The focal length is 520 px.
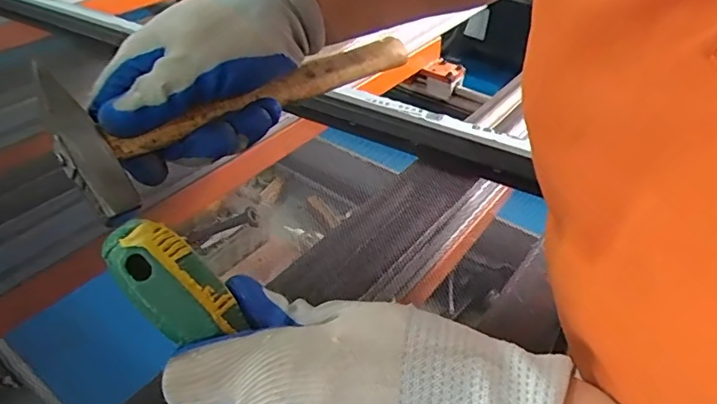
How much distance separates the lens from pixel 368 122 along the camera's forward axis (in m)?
0.501

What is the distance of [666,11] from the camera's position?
16.4cm

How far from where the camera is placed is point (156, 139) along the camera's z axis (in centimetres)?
28.7

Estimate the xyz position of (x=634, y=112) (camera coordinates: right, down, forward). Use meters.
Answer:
(0.094, -0.031, 0.179)

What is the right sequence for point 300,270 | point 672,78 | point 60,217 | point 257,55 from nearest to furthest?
point 672,78 → point 257,55 → point 300,270 → point 60,217

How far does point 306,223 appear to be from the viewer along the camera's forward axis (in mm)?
1011

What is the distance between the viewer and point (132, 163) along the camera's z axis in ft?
0.949

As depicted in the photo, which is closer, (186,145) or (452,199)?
(186,145)

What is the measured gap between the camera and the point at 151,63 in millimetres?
270

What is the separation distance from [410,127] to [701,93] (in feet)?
1.111

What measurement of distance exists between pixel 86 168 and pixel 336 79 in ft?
0.580

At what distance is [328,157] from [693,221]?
0.920 m

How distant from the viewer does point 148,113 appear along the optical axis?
27.0 centimetres

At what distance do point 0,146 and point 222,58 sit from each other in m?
0.430

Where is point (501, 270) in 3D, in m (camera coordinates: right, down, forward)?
(0.246, 0.118, 0.902)

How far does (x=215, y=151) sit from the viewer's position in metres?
0.304

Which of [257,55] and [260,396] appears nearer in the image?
[260,396]

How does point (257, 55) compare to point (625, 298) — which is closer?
point (625, 298)

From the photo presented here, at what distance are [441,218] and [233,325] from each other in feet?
0.858

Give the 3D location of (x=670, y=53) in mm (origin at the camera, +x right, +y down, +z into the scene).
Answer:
(98, -47, 164)

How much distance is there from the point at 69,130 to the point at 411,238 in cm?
25.1

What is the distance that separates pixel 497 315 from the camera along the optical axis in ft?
1.479

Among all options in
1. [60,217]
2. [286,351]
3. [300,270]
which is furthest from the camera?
[60,217]
